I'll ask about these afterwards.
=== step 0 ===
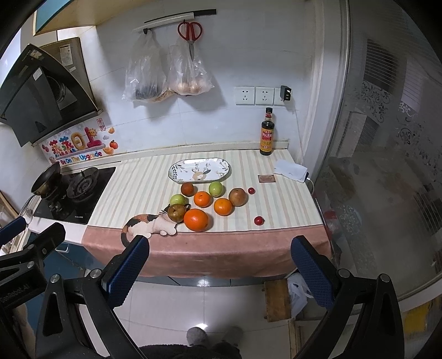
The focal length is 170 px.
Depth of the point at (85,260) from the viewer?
0.659 m
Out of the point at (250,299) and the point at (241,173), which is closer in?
the point at (241,173)
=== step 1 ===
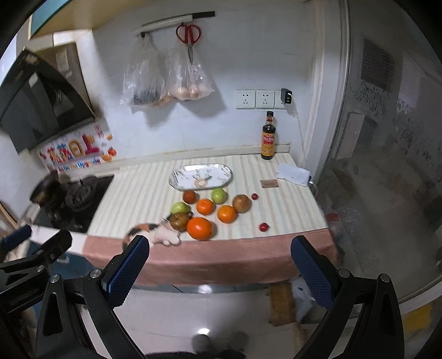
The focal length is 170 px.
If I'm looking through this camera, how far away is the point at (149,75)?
0.489 m
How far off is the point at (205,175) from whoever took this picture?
0.765 m
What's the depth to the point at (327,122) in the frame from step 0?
0.606 m
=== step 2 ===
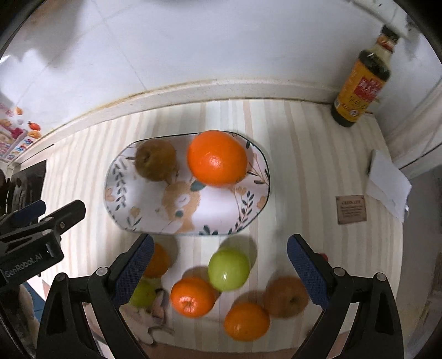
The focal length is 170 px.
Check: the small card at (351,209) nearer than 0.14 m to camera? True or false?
false
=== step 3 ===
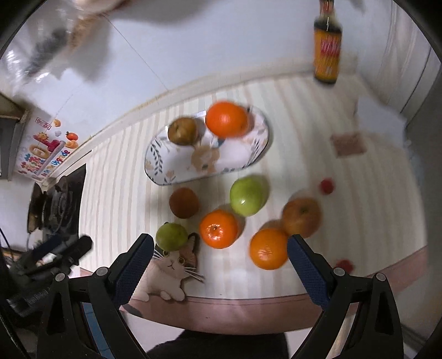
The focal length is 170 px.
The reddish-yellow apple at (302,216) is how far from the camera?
0.203 m
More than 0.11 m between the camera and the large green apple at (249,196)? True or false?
true
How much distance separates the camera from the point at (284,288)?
0.228 m
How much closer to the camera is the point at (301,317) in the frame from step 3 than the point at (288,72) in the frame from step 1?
0.373 m
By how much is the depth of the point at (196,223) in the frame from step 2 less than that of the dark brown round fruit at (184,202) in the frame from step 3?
0.041 m
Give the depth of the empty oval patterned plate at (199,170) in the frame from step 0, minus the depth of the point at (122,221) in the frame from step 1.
0.162 m
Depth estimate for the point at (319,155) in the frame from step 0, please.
0.732 m
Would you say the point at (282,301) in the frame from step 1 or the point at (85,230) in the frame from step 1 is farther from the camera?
the point at (282,301) in the frame from step 1
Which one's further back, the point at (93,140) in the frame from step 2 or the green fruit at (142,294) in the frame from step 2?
the point at (93,140) in the frame from step 2
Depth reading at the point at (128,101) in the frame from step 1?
0.521 m
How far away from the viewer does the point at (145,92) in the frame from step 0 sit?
0.547 m
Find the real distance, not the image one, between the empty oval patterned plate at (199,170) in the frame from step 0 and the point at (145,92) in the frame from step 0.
0.420 m
